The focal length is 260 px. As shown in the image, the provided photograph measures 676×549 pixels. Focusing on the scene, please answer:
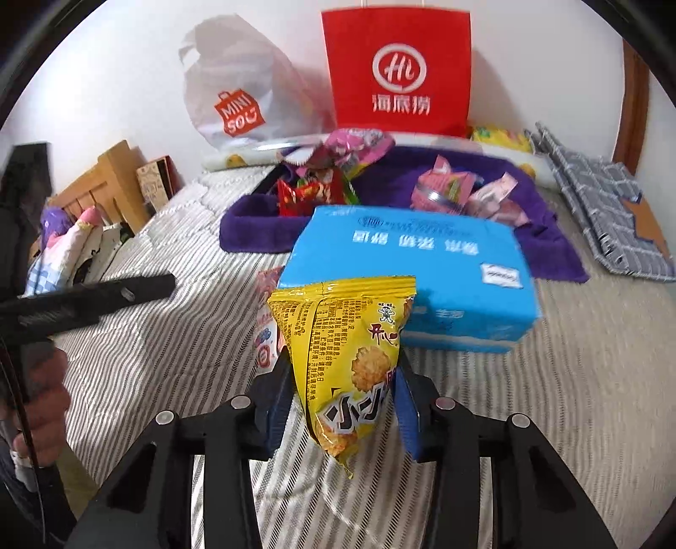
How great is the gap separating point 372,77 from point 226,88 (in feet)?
0.805

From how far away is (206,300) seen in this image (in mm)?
220

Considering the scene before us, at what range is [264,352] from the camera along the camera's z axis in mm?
149

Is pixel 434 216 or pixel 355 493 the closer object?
pixel 355 493

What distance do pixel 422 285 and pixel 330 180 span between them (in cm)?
15.9

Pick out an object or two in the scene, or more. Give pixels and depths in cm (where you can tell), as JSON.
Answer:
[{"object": "white plastic shopping bag", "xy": [236, 97], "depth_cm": 33.3}, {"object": "folded checked cloth", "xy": [608, 211]}, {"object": "purple cloth", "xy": [545, 249], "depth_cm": 17.9}, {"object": "yellow snack bag", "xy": [346, 338], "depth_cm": 10.1}, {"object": "red paper bag", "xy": [397, 72], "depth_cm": 29.5}]

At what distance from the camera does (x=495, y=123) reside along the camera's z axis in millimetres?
396

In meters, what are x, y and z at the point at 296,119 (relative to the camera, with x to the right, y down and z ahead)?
(-0.081, -0.293, 0.379)

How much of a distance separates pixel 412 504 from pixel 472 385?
0.281ft

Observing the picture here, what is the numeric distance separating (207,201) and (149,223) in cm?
12.2

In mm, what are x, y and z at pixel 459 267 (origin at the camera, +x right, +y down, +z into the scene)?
(66, -12, 138)

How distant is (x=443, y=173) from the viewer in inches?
8.38

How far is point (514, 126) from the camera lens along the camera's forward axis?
38.5 cm

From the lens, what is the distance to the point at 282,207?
246 millimetres

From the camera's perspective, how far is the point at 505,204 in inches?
8.88

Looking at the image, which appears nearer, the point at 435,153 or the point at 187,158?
the point at 435,153

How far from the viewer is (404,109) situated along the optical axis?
13.47 inches

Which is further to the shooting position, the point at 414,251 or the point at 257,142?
the point at 257,142
